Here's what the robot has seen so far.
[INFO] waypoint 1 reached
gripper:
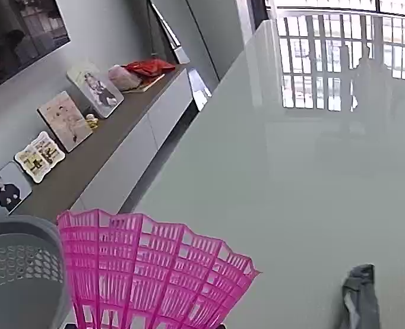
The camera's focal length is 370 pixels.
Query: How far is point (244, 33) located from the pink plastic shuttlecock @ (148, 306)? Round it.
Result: ~232 cm
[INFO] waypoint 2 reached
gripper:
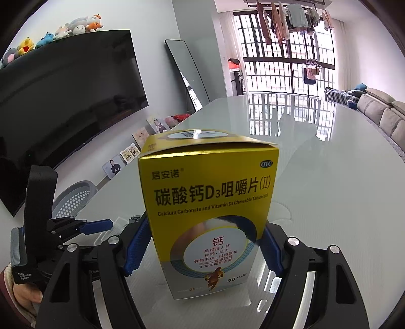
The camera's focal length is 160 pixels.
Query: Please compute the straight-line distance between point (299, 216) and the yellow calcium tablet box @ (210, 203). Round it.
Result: 16 cm or so.
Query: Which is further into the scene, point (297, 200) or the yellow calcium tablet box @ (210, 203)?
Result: That would be point (297, 200).
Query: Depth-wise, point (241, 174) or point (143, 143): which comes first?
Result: Looks like point (241, 174).
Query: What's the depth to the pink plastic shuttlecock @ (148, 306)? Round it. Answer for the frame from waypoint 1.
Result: I'd estimate 10 cm.
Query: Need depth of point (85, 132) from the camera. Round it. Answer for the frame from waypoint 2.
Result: Depth: 78 cm.
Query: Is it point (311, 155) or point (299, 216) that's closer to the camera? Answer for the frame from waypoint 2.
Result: Point (299, 216) sits closer.
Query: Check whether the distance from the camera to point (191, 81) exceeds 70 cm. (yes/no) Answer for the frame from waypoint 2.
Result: Yes.
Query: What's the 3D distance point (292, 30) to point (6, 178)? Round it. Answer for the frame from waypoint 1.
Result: I get 85 cm.
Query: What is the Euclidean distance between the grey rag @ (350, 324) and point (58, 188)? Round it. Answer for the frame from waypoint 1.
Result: Somewhere around 99 cm.
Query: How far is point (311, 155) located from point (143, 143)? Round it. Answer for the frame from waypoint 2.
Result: My estimate is 123 cm.
